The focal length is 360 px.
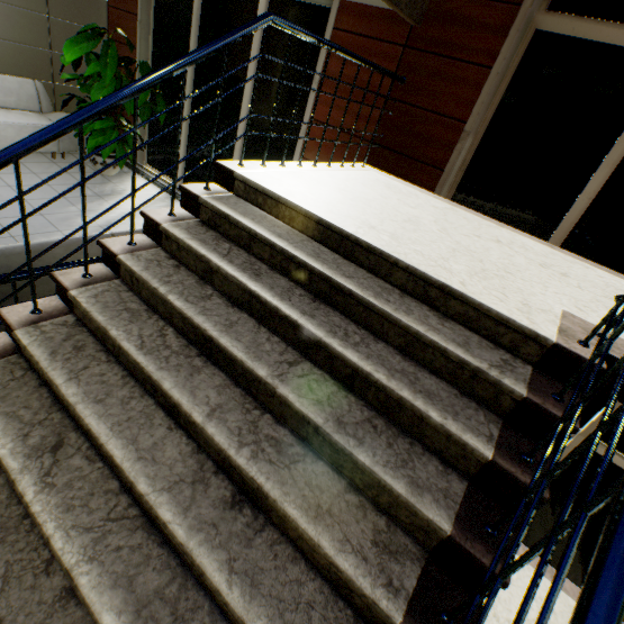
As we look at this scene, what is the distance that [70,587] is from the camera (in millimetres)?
1467

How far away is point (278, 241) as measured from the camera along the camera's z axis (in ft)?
7.31

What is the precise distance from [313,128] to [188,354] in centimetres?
395

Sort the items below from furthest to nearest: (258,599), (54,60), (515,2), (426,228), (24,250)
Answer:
1. (54,60)
2. (515,2)
3. (426,228)
4. (24,250)
5. (258,599)

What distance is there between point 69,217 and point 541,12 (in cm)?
583

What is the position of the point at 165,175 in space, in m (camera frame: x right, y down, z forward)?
(-2.95, -2.76, 7.10)

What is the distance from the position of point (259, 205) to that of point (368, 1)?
2959 millimetres

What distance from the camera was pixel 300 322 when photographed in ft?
6.22

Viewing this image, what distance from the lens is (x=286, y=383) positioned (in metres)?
1.75

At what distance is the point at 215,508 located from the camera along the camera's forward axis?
1.54 metres

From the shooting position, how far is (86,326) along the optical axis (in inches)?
84.1

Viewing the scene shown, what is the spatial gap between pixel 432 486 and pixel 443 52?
4.11 metres

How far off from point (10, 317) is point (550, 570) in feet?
20.6

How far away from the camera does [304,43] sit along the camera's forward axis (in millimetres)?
4644

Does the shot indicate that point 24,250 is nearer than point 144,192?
Yes

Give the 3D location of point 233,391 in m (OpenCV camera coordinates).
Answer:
(-0.40, 0.40, 1.84)

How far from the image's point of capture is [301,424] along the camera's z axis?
5.60ft

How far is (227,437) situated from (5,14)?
7865mm

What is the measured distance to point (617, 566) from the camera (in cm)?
70

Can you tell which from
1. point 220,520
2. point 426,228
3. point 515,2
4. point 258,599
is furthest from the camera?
point 515,2

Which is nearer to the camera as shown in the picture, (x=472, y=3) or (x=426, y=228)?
(x=426, y=228)

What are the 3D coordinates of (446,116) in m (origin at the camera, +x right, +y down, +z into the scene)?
(1.44, -2.10, 3.82)
